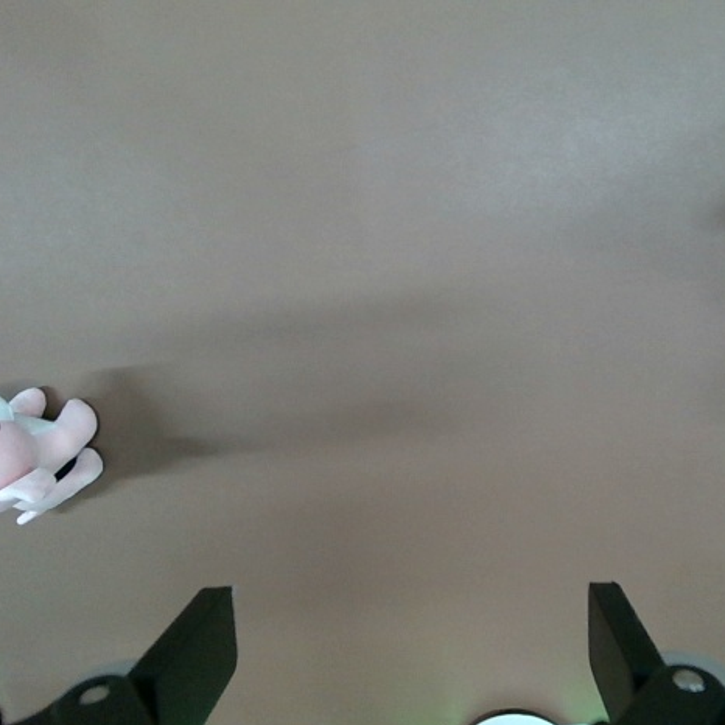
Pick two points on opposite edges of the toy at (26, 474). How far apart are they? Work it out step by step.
Real size: about 13.9 cm
Opposite edges: (26, 391), (26, 521)
Apparent size = 521 - 391 = 130 px
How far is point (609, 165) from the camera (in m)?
0.55
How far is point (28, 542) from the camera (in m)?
0.68
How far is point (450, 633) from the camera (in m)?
0.68
